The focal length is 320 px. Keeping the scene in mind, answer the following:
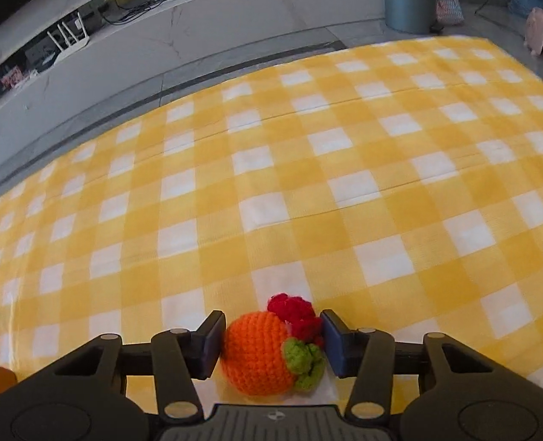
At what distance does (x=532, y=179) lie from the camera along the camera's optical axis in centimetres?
17.4

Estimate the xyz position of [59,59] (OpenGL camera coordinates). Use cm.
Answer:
(-99.6, 77.9, -111.4)

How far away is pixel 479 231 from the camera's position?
163 mm

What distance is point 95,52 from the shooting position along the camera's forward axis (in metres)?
1.127

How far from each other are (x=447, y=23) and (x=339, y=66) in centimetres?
145.8

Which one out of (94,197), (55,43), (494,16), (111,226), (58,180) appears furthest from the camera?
(494,16)

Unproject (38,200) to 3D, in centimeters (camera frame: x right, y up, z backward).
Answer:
(-25.5, 2.7, -28.0)

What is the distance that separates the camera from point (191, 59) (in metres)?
1.298

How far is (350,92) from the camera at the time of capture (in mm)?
262

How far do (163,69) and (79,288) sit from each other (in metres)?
1.383

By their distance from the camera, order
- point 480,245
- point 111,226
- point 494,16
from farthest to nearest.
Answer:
point 494,16
point 111,226
point 480,245

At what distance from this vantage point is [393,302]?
0.153 metres

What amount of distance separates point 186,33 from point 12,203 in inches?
47.44

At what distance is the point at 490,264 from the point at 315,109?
0.593 ft

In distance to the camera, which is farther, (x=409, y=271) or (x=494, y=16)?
(x=494, y=16)

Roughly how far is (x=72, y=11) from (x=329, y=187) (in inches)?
67.14

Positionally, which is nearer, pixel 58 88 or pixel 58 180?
pixel 58 180

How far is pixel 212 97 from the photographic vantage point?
0.988 feet

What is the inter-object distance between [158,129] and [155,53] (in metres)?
1.227

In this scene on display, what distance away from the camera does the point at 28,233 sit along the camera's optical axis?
25.2cm

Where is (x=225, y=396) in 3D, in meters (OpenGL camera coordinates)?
(-0.022, -0.081, -0.130)

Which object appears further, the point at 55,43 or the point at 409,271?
the point at 55,43

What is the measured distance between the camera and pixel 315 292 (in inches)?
6.53
